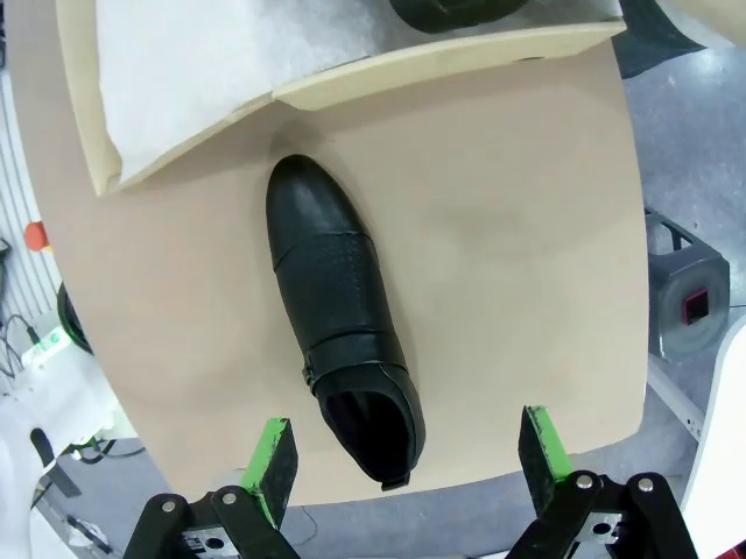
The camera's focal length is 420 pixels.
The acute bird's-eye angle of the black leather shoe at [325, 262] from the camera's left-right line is 72 deg.
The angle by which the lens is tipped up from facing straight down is 18 deg.
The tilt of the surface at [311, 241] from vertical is 73 deg.
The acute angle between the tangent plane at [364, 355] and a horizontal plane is 45 deg.
